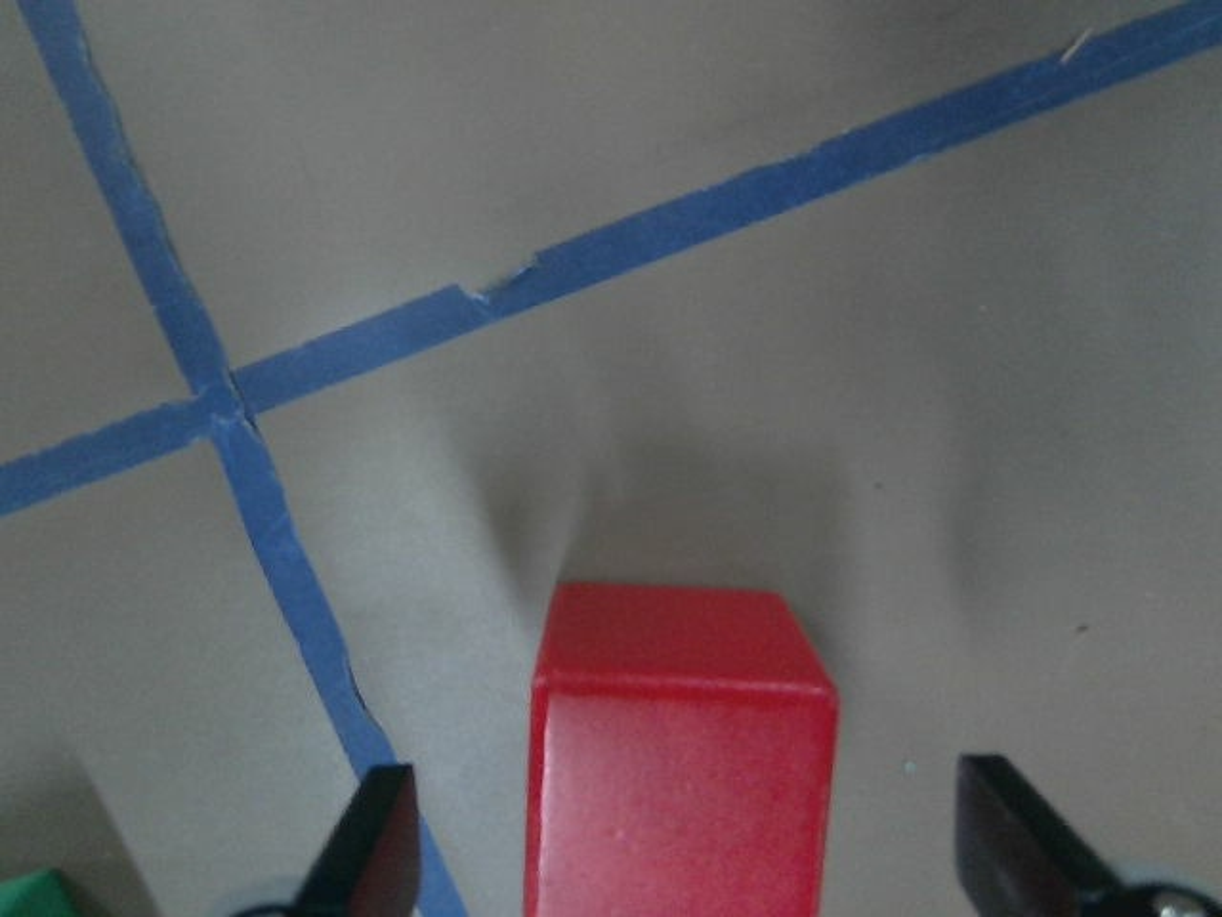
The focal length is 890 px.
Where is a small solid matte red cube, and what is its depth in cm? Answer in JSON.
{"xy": [684, 702], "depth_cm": 14.1}
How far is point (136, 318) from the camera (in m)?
0.178
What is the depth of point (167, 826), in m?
0.197
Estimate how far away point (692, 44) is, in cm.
16.9
